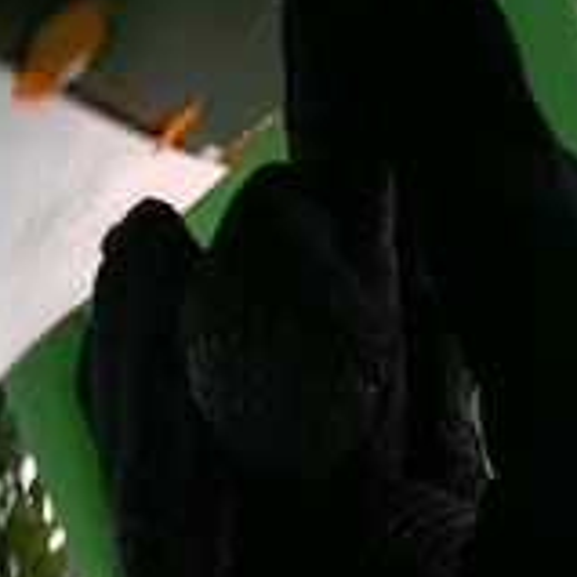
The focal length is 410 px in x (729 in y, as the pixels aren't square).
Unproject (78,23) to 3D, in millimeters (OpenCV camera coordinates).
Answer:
(-43, -30, 83)

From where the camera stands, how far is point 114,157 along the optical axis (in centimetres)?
14.8

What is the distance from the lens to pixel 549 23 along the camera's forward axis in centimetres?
122.5

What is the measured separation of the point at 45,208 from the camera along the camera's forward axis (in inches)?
5.66

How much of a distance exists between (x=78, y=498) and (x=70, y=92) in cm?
137.5

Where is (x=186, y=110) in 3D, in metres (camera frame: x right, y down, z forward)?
(-0.039, -0.038, 0.157)

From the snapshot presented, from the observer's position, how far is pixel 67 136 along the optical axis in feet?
0.376

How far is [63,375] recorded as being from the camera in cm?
126.8

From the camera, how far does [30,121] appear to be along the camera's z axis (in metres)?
0.098

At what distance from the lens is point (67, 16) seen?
0.257 feet

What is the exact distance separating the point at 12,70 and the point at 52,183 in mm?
55

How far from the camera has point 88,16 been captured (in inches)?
3.24

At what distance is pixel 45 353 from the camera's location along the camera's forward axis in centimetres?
125.6

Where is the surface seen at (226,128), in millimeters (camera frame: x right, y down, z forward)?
(-33, -49, 221)

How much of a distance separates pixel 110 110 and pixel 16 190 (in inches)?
1.17
